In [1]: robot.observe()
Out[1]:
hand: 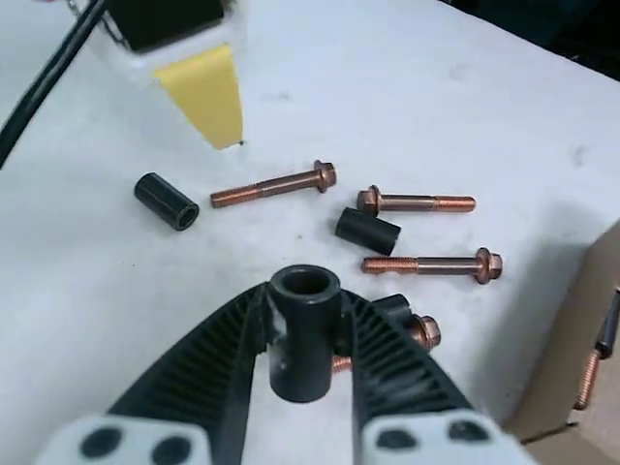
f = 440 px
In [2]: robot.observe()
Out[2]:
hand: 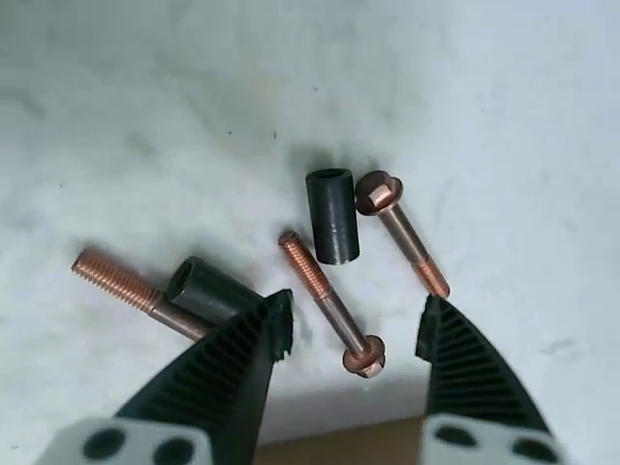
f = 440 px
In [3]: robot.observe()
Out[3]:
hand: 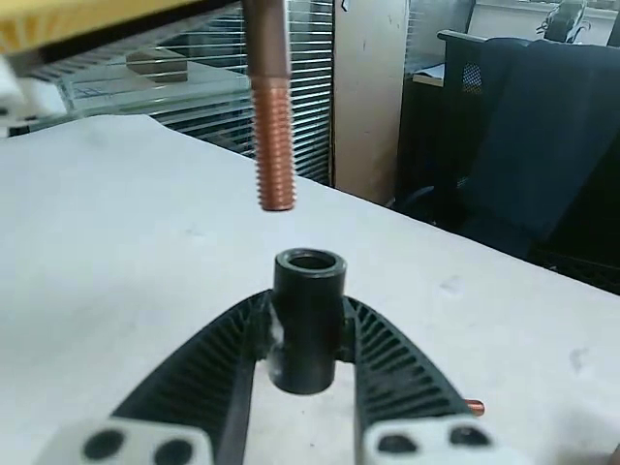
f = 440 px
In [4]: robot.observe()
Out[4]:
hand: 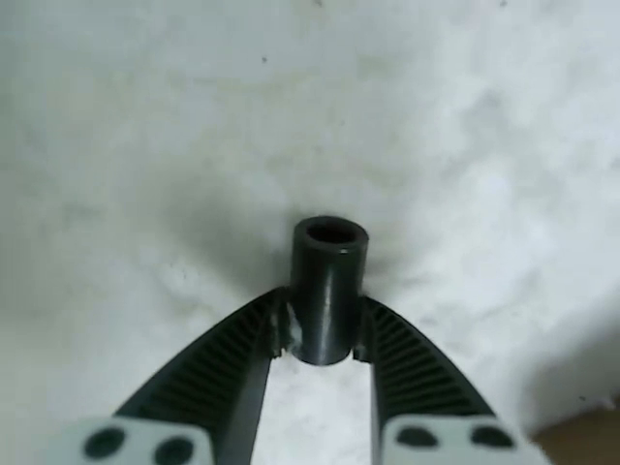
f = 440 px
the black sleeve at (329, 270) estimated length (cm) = 3.8
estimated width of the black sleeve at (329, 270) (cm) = 1.7
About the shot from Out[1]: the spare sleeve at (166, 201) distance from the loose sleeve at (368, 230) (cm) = 10.8
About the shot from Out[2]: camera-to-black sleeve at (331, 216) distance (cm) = 15.6
